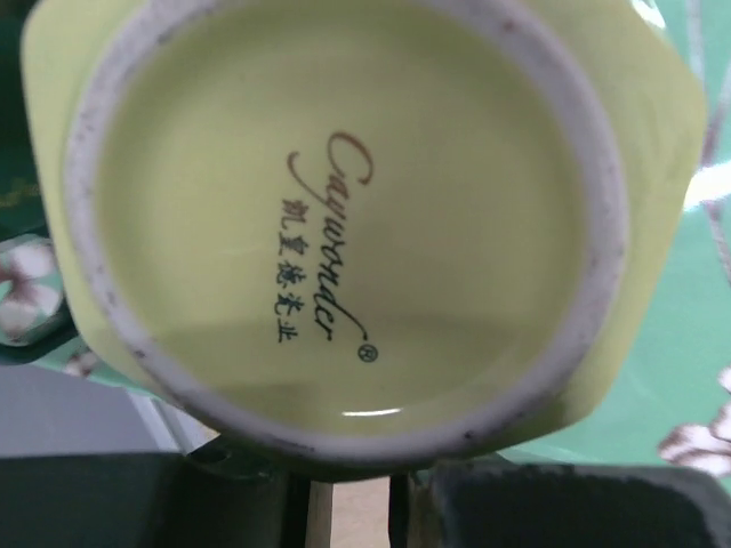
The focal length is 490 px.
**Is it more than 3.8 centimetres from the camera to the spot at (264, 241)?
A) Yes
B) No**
A)

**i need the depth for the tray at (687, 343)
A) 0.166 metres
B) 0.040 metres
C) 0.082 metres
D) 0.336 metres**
A)

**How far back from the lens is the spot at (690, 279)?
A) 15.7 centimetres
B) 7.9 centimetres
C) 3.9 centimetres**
A)

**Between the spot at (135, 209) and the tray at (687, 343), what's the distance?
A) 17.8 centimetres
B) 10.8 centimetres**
A)

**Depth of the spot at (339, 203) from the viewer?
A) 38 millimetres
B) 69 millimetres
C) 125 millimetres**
B)

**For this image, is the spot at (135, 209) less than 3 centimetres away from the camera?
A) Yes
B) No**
B)

